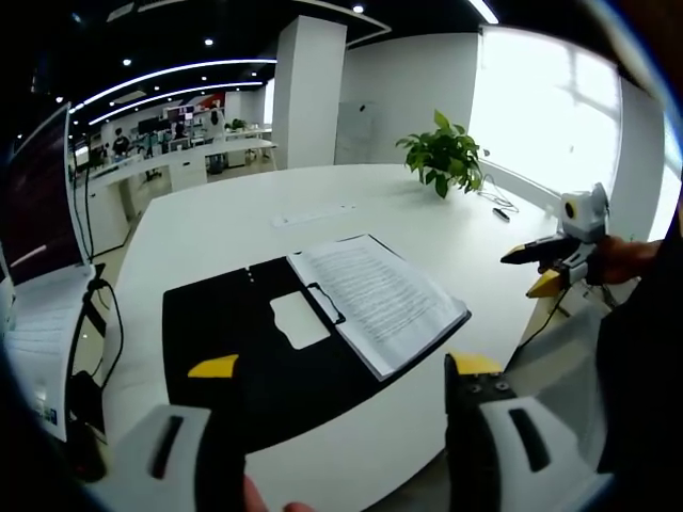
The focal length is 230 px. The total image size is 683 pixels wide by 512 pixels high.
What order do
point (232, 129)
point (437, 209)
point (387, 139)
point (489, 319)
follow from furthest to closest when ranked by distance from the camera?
point (232, 129)
point (387, 139)
point (437, 209)
point (489, 319)

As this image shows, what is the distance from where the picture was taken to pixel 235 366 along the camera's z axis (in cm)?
9.0

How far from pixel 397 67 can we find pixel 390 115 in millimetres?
773

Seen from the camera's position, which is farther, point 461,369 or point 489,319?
point 489,319

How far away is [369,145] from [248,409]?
344.9 centimetres

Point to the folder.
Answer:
(229, 352)

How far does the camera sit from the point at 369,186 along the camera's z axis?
0.939m

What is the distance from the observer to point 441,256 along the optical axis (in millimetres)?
515

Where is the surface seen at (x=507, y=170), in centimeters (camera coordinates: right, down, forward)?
(172.4, -90.7, 178.2)

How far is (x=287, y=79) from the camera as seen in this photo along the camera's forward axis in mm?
2110

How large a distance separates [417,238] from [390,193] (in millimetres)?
372

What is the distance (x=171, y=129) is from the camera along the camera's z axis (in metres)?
3.038

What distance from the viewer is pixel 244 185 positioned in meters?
0.859

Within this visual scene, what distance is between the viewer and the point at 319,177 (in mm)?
992

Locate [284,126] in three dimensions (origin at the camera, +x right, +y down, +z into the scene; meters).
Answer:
(-0.766, -1.667, 2.474)

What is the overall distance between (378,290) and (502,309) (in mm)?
270

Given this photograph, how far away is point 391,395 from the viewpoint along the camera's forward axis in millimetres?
238

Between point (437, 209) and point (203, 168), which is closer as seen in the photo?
point (437, 209)
